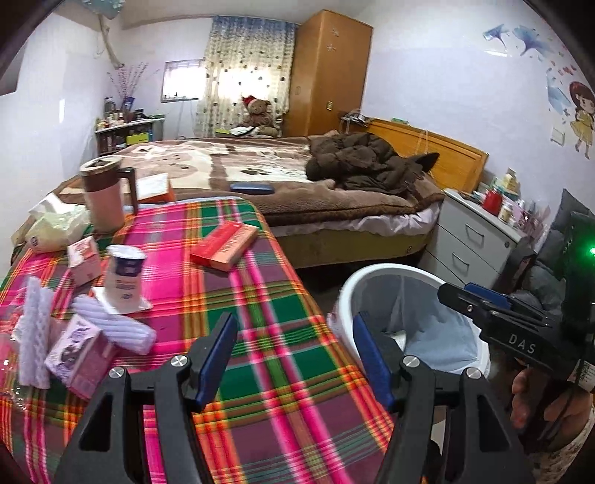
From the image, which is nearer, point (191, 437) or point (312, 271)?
point (191, 437)

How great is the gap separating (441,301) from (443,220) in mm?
837

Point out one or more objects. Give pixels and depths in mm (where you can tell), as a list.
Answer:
- pink carton (78, 354)
- bin (375, 276): 339 mm
- tissue pack (55, 227)
- red box (225, 246): 307 mm
- white yogurt cup (124, 276): 180 mm
- bed (297, 178)

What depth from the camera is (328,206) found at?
685 millimetres

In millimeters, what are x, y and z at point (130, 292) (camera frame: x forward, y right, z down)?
(189, -167, 36)

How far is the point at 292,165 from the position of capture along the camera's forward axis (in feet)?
3.747

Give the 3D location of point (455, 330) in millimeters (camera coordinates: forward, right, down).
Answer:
(292, 263, 118)

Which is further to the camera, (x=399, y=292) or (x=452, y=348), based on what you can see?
(x=399, y=292)

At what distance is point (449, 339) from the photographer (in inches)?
11.63

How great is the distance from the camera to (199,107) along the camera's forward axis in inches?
76.82

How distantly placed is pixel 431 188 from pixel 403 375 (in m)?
0.999

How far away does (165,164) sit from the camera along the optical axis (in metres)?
0.896

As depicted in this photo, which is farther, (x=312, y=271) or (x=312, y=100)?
(x=312, y=100)

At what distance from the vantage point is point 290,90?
204.6cm

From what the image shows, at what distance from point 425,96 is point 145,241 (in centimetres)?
178.9

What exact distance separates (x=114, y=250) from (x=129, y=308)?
62mm

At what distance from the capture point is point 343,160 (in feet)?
2.787

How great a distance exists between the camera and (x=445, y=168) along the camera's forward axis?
1.046m
